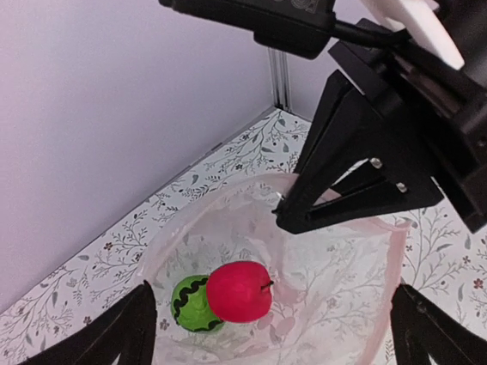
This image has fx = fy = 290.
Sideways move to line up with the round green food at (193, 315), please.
left: 9.4 centimetres
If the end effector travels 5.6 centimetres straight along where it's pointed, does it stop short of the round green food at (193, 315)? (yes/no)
yes
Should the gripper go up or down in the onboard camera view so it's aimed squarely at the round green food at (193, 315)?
down
